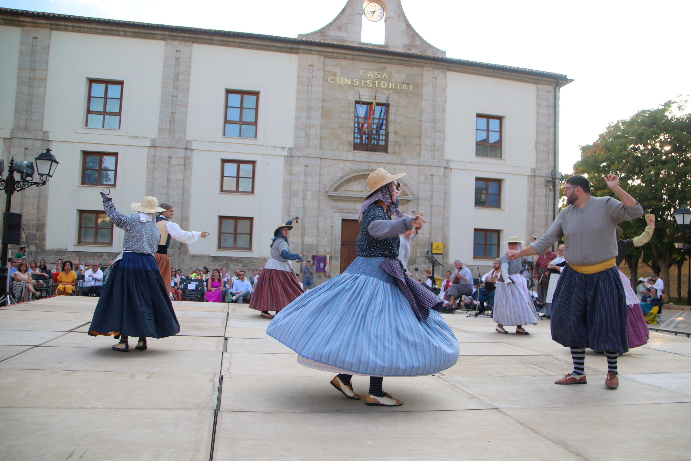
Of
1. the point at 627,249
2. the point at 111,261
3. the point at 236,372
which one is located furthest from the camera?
the point at 111,261

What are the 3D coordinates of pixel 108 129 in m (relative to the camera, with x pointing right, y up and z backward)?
(-9.28, 3.94, -19.84)

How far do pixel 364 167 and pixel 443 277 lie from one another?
569 centimetres

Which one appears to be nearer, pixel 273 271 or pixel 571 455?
pixel 571 455

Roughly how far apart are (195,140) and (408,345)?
18.3 metres

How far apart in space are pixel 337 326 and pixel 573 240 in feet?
8.39

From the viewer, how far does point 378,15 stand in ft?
72.3

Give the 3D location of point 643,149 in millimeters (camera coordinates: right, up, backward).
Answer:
(16122, 4380, -27484)

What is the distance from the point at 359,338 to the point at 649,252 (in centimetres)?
2964

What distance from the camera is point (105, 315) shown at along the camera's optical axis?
17.7ft

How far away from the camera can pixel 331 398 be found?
3.95 m

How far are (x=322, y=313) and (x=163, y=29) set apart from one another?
19578 mm

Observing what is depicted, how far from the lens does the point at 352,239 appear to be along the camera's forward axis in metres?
21.2

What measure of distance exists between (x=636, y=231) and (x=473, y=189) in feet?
37.7

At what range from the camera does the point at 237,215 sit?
66.4 feet

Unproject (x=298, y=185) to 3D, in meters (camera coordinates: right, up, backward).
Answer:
(-1.92, 1.83, -20.59)

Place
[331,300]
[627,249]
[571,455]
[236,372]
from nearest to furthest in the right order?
[571,455], [331,300], [236,372], [627,249]

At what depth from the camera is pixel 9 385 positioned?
383 centimetres

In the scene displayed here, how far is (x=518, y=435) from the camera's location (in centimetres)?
314

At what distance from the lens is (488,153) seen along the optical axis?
893 inches

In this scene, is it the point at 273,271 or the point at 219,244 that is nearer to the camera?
the point at 273,271

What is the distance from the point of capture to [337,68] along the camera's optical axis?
21.2 m

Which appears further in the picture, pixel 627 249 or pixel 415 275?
pixel 415 275
